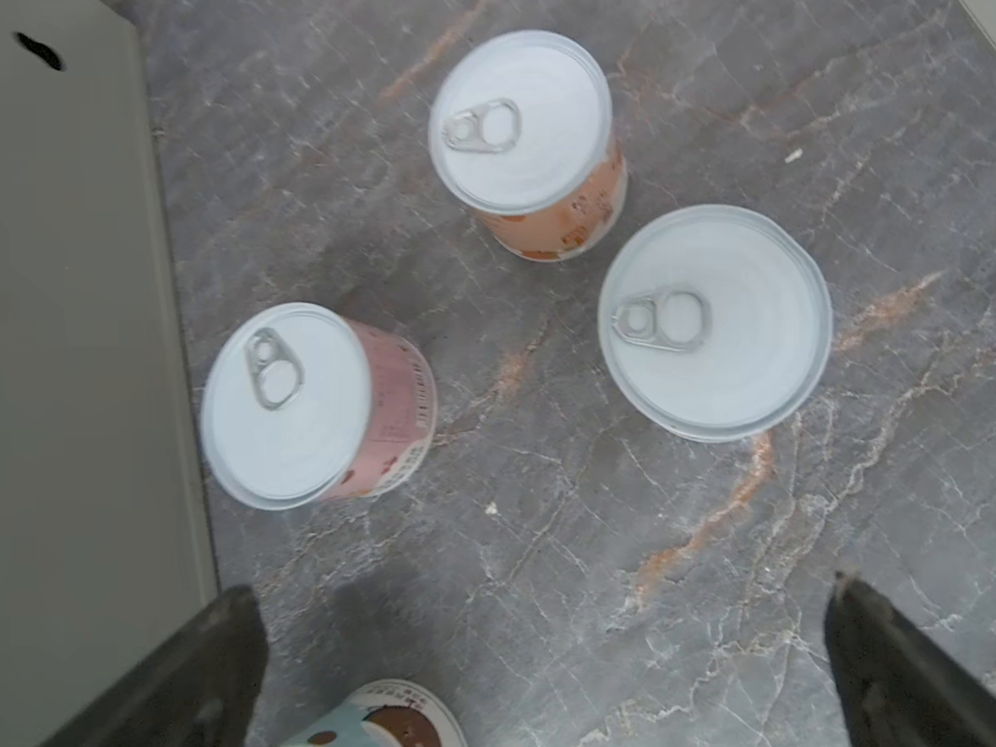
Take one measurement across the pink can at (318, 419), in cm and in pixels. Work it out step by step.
Physical span ~ 7.4 cm
Edges: (301, 303), (331, 499)
Span in the image = sqrt((331 - 301)**2 + (499 - 303)**2) = 198 px
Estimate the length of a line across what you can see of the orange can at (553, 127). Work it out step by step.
Physical span ~ 7.0 cm
Edges: (470, 207), (605, 79)
Span in the image = sqrt((605 - 470)**2 + (207 - 79)**2) = 186 px
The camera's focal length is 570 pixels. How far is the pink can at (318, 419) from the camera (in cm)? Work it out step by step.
Depth = focal length * physical span / span in the image = 570 * 7.4 / 198 = 21.3 cm
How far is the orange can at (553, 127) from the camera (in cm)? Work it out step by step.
Depth = focal length * physical span / span in the image = 570 * 7.0 / 186 = 21.5 cm
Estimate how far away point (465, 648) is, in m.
0.246
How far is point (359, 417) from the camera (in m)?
0.217
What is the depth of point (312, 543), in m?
0.274
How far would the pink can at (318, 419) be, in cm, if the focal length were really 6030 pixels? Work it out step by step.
Depth = focal length * physical span / span in the image = 6030 * 7.4 / 198 = 225.4 cm
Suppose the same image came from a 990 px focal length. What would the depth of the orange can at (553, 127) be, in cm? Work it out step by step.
Depth = focal length * physical span / span in the image = 990 * 7.0 / 186 = 37.3 cm
